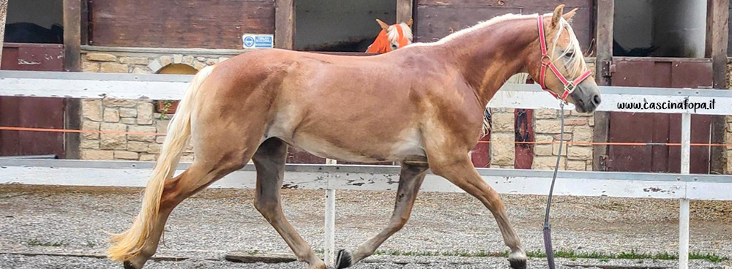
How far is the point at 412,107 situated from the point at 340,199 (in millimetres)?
4802

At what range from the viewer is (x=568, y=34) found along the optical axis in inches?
175

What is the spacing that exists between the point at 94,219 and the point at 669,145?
7159 millimetres

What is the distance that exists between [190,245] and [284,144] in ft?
5.53

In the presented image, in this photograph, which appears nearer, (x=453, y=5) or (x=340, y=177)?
(x=340, y=177)

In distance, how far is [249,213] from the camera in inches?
313

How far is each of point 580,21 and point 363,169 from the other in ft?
20.1

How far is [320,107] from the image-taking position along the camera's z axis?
4.35 meters

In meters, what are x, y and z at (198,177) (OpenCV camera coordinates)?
(-0.90, 0.23, 4.32)

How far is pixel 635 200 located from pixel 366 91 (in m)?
6.11

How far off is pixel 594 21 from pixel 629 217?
9.82 feet

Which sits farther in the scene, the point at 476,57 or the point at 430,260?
the point at 430,260

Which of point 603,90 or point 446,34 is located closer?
point 603,90

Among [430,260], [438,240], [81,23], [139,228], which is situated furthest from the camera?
[81,23]

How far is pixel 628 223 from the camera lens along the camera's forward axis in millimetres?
7859

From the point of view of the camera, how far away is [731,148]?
10.2 m

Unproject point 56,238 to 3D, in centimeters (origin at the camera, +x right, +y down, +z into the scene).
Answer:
(-233, 79, 608)

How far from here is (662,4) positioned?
1380cm

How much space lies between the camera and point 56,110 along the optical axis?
399 inches

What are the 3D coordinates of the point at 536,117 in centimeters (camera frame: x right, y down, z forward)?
(215, -22, 1017)

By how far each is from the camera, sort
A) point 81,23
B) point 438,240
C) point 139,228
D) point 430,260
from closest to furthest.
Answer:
point 139,228, point 430,260, point 438,240, point 81,23

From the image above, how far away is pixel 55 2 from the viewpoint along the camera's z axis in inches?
576

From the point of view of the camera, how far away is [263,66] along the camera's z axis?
4.34m
